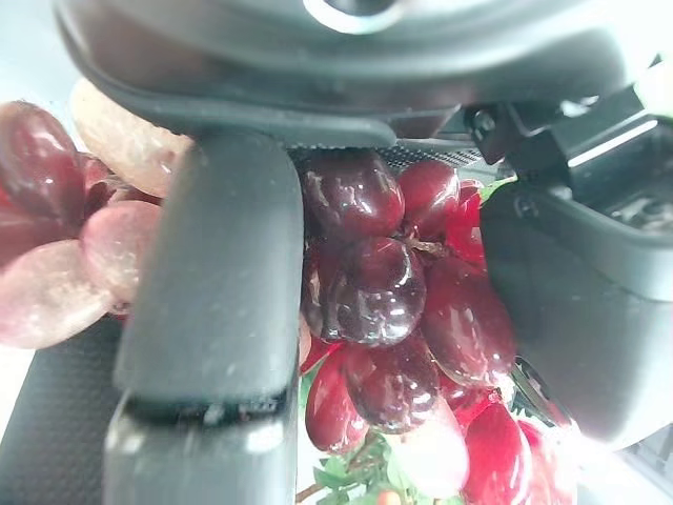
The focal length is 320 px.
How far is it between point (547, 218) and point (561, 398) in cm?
4.4

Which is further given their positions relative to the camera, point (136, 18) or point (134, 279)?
point (134, 279)

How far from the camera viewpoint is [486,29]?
4.2cm

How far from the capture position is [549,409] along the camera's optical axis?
0.079 metres

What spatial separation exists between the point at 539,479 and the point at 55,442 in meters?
0.177

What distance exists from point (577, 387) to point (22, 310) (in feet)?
0.397

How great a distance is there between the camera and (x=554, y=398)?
75 mm

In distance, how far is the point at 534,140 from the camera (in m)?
0.055

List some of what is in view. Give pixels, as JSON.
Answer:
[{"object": "berries", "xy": [368, 284]}]

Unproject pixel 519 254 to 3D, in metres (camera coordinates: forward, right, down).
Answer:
(0.064, 0.034, -0.002)

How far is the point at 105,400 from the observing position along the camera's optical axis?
0.352 feet

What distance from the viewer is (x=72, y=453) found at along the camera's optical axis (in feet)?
0.329

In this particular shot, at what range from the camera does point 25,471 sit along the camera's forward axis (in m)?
0.099

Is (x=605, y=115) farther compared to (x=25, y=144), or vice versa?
(x=25, y=144)

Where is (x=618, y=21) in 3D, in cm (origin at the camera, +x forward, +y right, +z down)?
(4.0, 3.4, -3.1)

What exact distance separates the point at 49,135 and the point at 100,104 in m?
0.023

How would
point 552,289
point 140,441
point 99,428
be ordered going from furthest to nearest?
point 99,428 > point 552,289 > point 140,441

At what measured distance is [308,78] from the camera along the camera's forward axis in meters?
0.048
